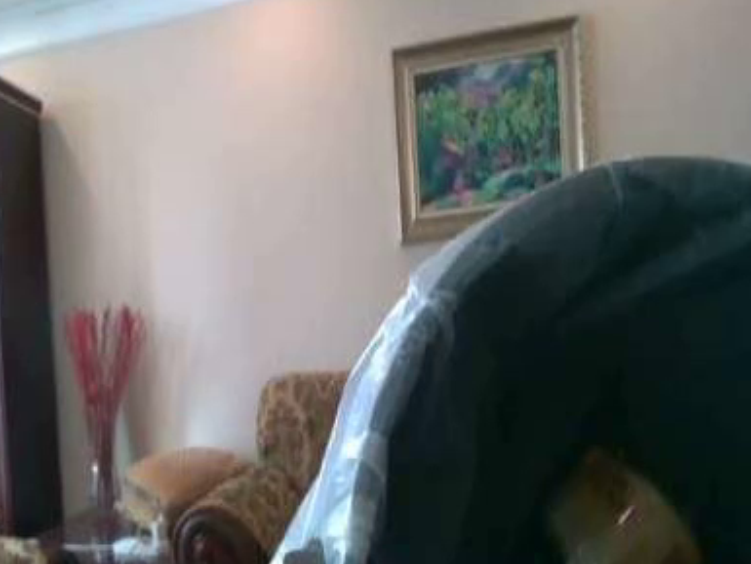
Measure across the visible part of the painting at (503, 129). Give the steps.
Actual size ≈ 77.4 cm
Endpoints: (398, 136), (583, 125)
Apparent size = sqrt((583 - 398)^2 + (136 - 125)^2) = 185 px
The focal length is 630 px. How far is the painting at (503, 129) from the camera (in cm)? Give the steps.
Depth = focal length * actual size / apparent size = 630 * 77.4 / 185 = 263.6 cm
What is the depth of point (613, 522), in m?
0.27
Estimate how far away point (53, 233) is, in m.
3.24
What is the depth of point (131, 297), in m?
3.15
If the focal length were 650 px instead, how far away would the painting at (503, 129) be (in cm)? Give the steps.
Depth = focal length * actual size / apparent size = 650 * 77.4 / 185 = 271.9 cm
